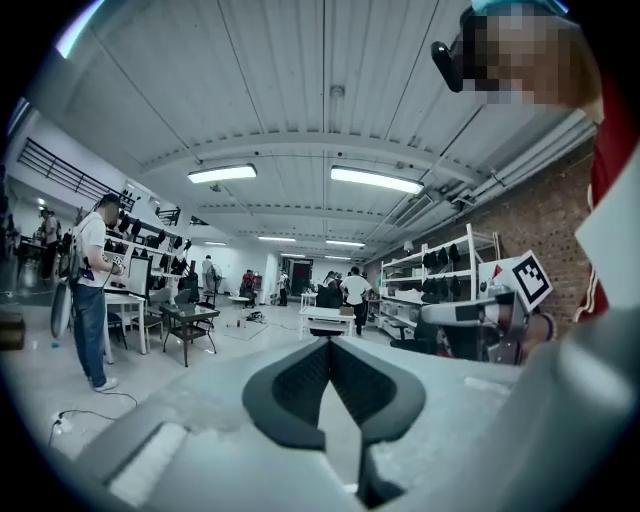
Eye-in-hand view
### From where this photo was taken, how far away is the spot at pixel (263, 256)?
approximately 4.707 m

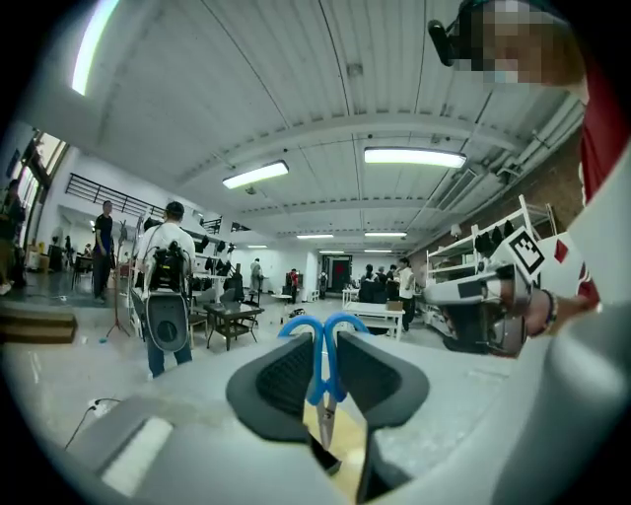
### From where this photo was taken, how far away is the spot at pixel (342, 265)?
approximately 4.682 m

